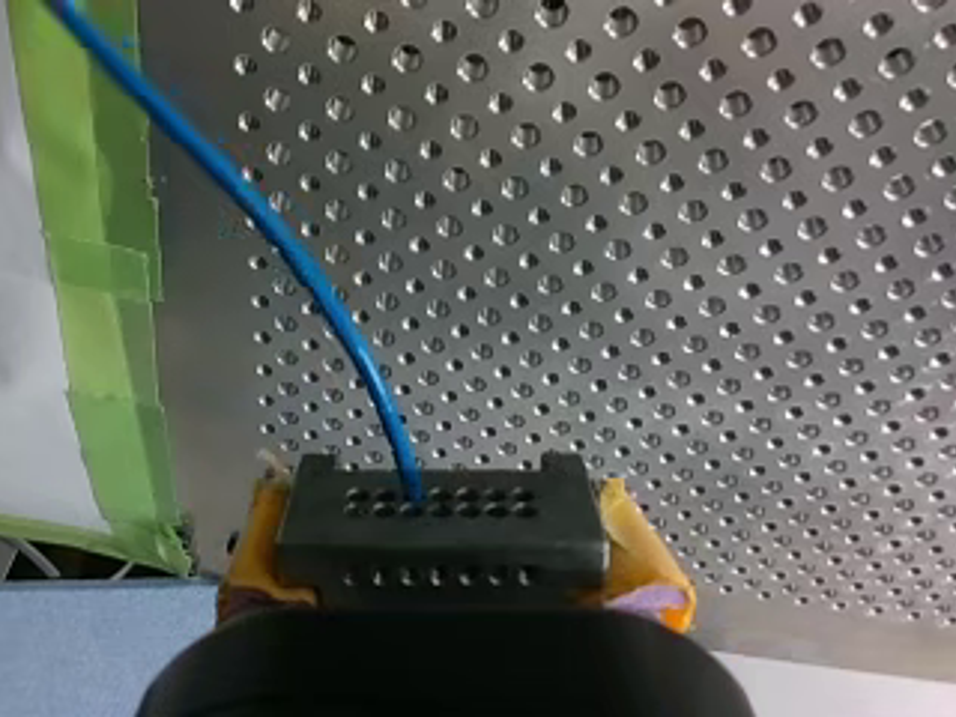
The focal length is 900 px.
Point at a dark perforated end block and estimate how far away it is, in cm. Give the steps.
Position in the image: (497, 545)
Opposite edges: (282, 530), (601, 530)
Size in the image = 601 − 282 = 319 px
Actual size ≈ 4.0 cm
Distance = focal length × actual size ÷ size in the image = 900 × 4.0 ÷ 319 = 11.3 cm
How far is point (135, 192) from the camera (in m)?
0.32
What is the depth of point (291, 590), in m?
0.11
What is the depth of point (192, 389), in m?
0.40
